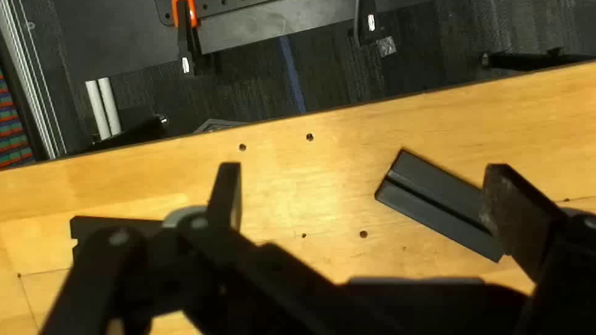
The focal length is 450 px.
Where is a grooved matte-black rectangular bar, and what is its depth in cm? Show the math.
Pixel: (422, 191)
Edges: (435, 230), (462, 180)
Apparent size = sqrt((462 - 435)^2 + (230 - 180)^2) = 57 px
Real size: about 6.3 cm
Depth = focal length * real size / apparent size = 450 * 6.3 / 57 = 49.7 cm
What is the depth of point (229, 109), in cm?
143.0
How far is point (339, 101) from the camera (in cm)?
137.6
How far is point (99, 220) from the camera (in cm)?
57.5
